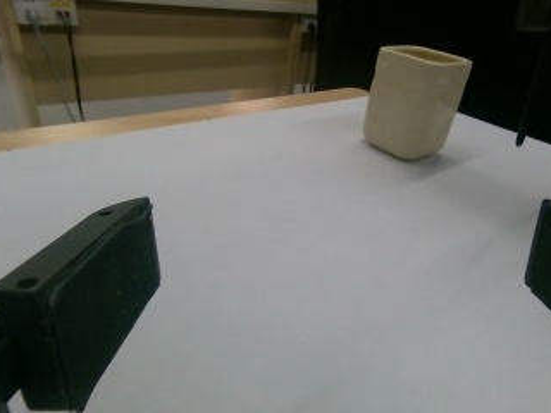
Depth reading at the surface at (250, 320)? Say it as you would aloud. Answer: twenty-one centimetres
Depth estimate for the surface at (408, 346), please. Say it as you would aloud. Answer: twenty centimetres
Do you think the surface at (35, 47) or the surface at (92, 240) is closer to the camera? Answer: the surface at (92, 240)
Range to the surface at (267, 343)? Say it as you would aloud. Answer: twenty centimetres
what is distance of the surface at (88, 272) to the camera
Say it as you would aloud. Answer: seven centimetres
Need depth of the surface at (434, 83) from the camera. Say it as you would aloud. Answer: thirty-six centimetres
